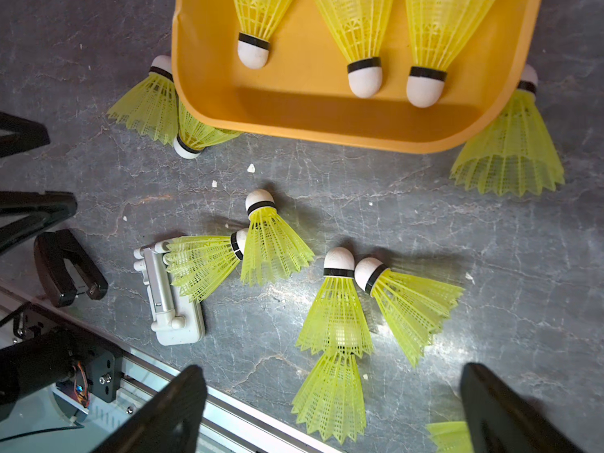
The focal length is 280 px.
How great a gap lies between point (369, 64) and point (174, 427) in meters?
0.22

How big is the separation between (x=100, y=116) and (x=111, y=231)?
0.443 ft

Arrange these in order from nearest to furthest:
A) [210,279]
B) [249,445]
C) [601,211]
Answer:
[601,211], [210,279], [249,445]

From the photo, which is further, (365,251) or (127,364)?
(127,364)

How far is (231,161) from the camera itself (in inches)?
11.68

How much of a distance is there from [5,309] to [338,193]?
0.59 m

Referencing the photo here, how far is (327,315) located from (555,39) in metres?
0.25

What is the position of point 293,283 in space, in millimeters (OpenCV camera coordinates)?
(-6, 53, 276)

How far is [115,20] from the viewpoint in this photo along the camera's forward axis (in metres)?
0.35

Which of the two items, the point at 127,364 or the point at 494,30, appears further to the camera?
the point at 127,364

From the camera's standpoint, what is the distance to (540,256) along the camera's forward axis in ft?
0.61

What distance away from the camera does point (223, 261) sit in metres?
0.27

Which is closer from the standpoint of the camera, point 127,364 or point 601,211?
point 601,211

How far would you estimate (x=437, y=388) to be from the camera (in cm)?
22.4

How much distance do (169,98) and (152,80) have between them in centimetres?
2.0

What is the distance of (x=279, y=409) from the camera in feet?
0.97

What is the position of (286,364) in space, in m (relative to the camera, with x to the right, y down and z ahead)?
(-0.014, 0.132, 0.287)

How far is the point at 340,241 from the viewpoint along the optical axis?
25.2cm

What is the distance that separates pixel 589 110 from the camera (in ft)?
0.55

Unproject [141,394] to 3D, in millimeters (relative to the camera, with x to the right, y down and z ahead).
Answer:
(-202, 201, 380)

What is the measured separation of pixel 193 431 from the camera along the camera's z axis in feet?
0.29

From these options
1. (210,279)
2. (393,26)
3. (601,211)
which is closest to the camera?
(601,211)

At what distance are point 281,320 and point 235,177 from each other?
14.6 centimetres
